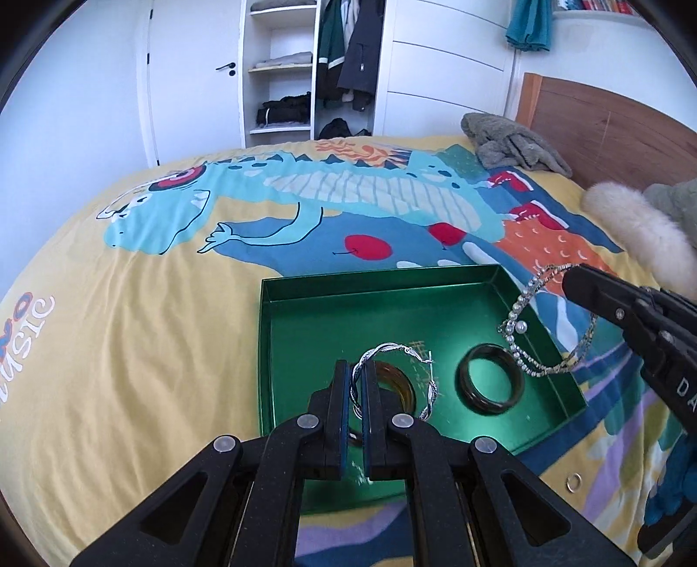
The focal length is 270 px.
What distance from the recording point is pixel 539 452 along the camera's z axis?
181 mm

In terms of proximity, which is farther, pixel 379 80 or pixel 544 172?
pixel 379 80

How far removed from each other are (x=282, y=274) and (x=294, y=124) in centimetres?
137.7

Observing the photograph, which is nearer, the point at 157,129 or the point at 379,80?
the point at 379,80

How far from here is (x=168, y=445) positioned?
0.552 ft

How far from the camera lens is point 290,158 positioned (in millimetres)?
675

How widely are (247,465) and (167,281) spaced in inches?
13.02

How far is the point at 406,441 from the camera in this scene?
0.072m

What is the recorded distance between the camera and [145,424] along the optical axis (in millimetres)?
174

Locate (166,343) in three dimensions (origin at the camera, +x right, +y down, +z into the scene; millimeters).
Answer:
(-205, 50, 237)

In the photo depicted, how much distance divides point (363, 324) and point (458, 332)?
107 mm

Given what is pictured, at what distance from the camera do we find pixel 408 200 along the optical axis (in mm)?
490

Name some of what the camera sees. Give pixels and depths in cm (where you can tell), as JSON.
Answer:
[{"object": "rhinestone-and-pearl bangle", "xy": [529, 332]}, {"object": "twisted silver hoop earring", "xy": [394, 378]}, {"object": "green tray", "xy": [305, 314], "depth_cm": 28.1}, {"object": "dinosaur-print bedspread", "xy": [131, 349], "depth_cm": 22.2}, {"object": "dark ring-shaped bangle", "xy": [490, 378]}]

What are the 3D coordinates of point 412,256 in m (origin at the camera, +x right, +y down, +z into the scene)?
(0.080, -0.056, 0.362)

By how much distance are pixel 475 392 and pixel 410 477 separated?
19.0 centimetres

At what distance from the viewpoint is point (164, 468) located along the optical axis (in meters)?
0.153

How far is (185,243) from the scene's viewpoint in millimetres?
360

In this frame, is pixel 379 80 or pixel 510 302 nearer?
pixel 510 302
